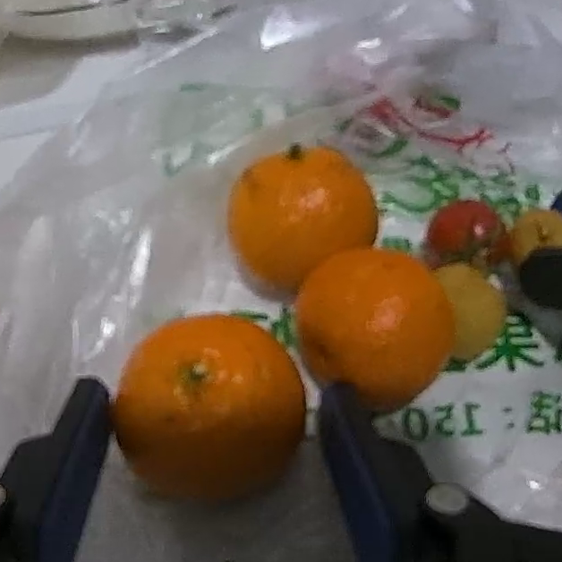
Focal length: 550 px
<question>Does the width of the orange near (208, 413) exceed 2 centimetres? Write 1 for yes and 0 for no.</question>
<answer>1</answer>
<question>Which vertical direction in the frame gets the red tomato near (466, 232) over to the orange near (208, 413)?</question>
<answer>Down</answer>
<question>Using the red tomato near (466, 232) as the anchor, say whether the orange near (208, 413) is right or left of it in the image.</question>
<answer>Left</answer>
